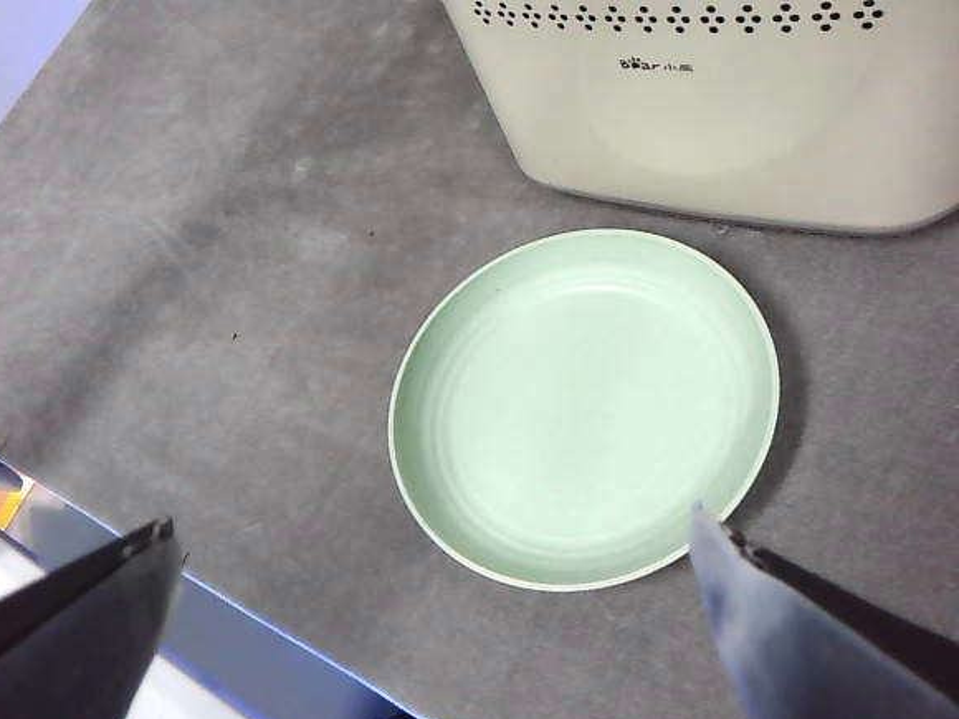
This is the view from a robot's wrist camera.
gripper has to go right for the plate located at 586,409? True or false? True
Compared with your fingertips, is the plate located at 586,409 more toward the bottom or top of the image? The plate located at 586,409 is nearer the top of the image than the fingertips.
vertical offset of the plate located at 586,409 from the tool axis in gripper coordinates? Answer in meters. Move the gripper 0.075 meters down.
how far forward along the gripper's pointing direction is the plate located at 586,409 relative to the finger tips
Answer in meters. Around 0.242 meters forward.
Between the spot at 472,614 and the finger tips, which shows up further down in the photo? In the photo, the spot at 472,614 appears further down.
